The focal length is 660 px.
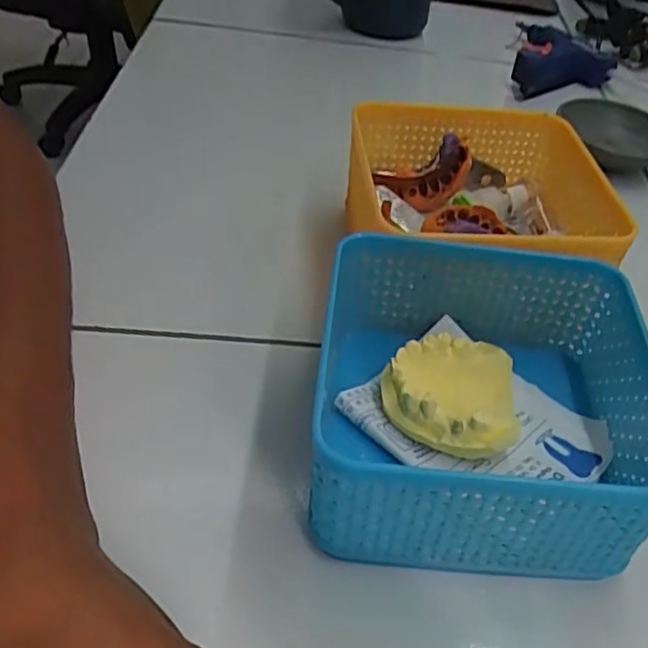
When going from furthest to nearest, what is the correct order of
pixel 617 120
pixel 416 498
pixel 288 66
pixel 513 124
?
pixel 288 66 > pixel 617 120 > pixel 513 124 > pixel 416 498

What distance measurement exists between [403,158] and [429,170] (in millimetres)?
22

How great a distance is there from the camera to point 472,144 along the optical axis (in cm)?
41.9

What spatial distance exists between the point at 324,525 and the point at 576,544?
0.306 feet

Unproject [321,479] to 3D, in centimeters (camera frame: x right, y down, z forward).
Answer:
(0.0, 5.4, 22.3)

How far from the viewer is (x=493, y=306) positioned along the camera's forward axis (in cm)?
31.7

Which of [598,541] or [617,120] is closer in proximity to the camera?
[598,541]

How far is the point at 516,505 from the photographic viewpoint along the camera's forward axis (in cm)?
21.3

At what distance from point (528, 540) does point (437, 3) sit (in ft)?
2.012

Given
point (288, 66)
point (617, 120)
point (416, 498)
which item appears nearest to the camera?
point (416, 498)

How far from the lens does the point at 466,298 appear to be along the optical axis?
0.315 meters

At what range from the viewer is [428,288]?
0.315 metres

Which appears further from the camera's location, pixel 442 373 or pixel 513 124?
pixel 513 124

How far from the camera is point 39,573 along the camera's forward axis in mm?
169

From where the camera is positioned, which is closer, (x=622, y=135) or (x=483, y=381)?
(x=483, y=381)

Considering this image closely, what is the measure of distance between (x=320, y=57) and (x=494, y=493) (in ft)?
1.726

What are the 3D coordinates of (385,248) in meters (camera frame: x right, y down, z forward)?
(0.029, -0.033, 0.301)

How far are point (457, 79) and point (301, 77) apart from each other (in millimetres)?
160

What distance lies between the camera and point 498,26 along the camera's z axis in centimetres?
72.1

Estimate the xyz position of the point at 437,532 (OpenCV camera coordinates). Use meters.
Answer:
(0.042, 0.076, 0.229)

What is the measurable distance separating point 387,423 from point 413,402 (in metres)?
0.019

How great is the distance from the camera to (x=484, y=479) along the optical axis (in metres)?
0.204

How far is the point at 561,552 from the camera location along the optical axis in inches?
9.00
